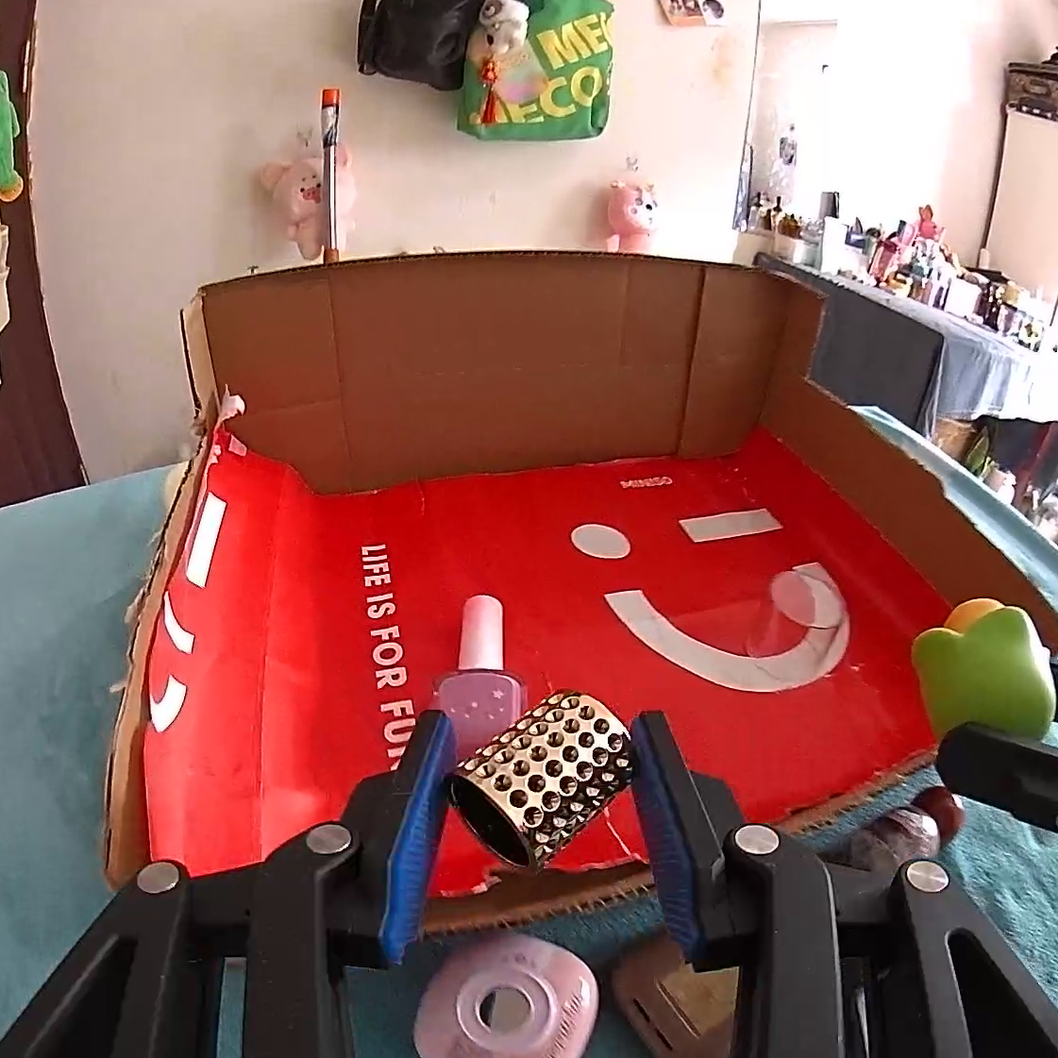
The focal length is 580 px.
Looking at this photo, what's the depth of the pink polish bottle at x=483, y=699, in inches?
Looks like 8.0 in.

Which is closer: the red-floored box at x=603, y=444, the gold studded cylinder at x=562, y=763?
Looks like the gold studded cylinder.

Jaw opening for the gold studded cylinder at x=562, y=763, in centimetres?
Best guess: 2.3 cm.

